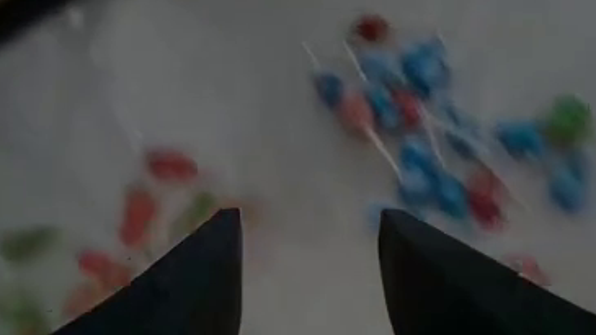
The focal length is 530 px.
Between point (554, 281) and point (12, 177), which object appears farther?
point (12, 177)

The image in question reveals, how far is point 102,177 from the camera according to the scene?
453 mm

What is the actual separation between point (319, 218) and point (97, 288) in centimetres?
17.9

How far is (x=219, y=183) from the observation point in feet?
1.371

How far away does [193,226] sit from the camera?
1.333ft

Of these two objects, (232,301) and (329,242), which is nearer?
(232,301)

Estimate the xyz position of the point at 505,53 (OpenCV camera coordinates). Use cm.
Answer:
(15.6, -8.7, 40.6)

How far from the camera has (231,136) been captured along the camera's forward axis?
437mm

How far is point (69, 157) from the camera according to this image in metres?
0.474

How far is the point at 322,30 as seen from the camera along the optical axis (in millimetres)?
467

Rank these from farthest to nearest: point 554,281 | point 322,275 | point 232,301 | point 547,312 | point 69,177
point 69,177
point 322,275
point 554,281
point 232,301
point 547,312

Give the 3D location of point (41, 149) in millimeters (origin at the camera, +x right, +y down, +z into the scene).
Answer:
(-244, -17, 488)

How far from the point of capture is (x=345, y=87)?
42.5 cm

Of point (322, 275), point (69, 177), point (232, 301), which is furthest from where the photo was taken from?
point (69, 177)

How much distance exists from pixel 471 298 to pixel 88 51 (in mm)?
547

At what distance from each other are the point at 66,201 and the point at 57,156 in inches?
2.12

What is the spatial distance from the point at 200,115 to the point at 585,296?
12.25 inches

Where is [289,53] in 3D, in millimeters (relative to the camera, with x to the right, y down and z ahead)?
(-8, -101, 463)

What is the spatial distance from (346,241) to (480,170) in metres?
0.101

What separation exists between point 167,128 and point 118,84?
0.286ft

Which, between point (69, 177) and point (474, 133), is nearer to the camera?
point (474, 133)

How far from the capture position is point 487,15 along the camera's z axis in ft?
1.401

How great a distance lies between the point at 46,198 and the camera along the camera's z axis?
457mm
